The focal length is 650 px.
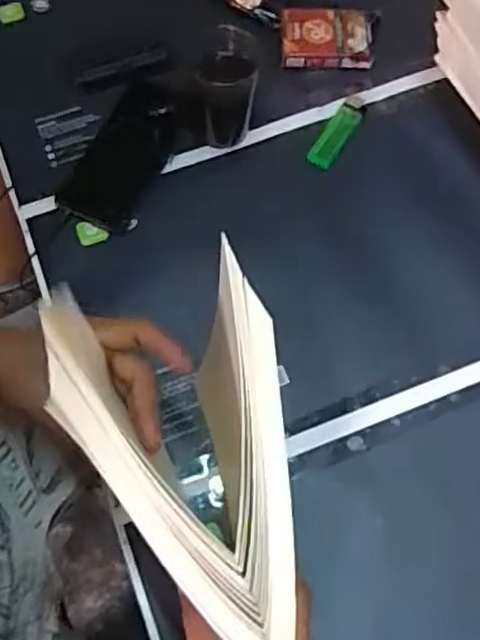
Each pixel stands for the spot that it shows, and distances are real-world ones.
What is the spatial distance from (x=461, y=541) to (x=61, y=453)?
1.079ft

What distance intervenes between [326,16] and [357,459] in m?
0.43

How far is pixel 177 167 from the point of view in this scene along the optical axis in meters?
0.61

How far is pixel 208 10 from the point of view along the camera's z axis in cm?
66.6

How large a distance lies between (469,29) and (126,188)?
0.32 m

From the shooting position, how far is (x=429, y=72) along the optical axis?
2.144 feet

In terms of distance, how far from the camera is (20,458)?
0.55 metres

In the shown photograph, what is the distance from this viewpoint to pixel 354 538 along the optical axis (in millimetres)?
505

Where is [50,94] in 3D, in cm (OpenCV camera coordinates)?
(-19.6, -23.1, 64.4)

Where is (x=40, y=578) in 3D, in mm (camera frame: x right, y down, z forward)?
(-162, 205, 518)

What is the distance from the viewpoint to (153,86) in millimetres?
622

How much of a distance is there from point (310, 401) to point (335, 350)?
52 millimetres

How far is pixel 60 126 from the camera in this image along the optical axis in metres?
0.62

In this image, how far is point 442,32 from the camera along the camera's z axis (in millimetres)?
583

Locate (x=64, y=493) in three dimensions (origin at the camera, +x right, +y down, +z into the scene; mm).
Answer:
(-151, 145, 547)

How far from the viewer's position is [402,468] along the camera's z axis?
52.2 cm
